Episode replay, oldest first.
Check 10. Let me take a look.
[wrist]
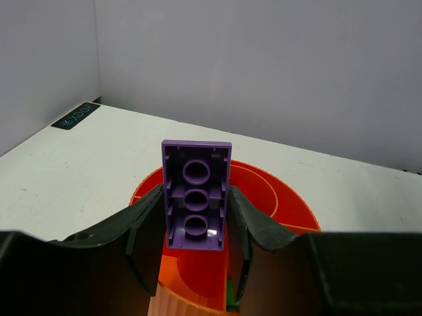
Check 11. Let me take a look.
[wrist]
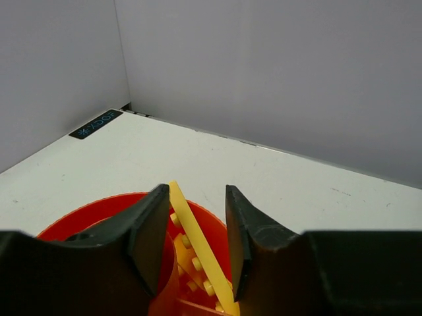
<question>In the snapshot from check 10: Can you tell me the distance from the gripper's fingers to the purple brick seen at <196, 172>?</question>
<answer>2.4 cm</answer>
